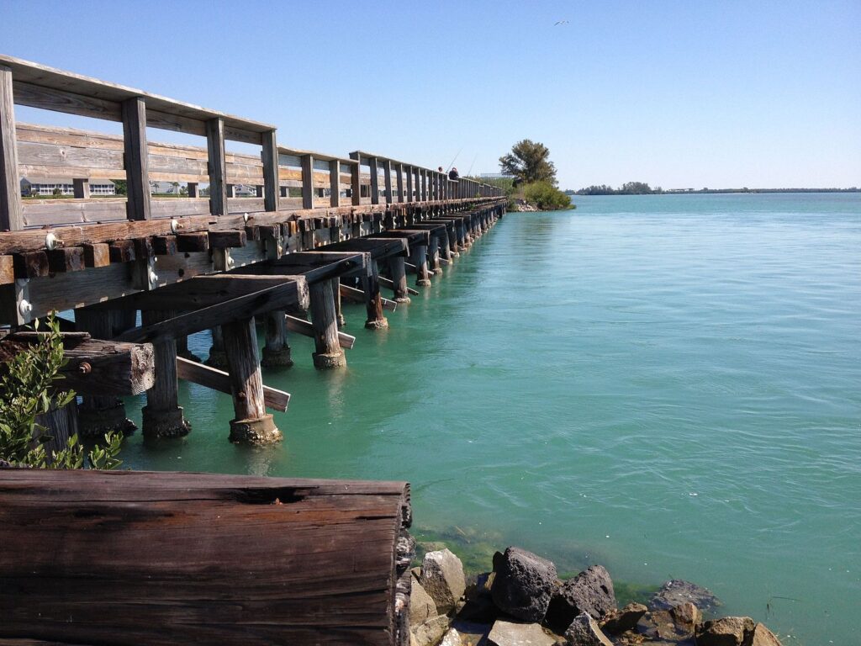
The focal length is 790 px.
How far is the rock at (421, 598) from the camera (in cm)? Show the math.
Endpoints: (412, 576), (412, 625)
Real span ~ 28.9 cm
Span in the image = 625 - 576 = 49 px
Depth = focal length * real span / span in the image = 790 * 28.9 / 49 = 465.9 cm
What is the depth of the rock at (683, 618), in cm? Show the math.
Endpoints: (677, 604), (694, 634)
Real span ~ 20.8 cm
Span in the image = sqrt((694 - 677)**2 + (634 - 604)**2) = 34 px
Depth = focal length * real span / span in the image = 790 * 20.8 / 34 = 483.3 cm
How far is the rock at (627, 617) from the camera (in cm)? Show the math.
Endpoints: (603, 631), (647, 606)
Real span ~ 29.9 cm
Span in the image = sqrt((647 - 603)**2 + (631 - 606)**2) = 51 px
Depth = focal length * real span / span in the image = 790 * 29.9 / 51 = 463.2 cm
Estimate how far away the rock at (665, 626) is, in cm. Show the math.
Endpoints: (636, 623), (695, 629)
Real span ~ 34.9 cm
Span in the image = sqrt((695 - 636)**2 + (629 - 623)**2) = 59 px
Depth = focal length * real span / span in the image = 790 * 34.9 / 59 = 467.3 cm
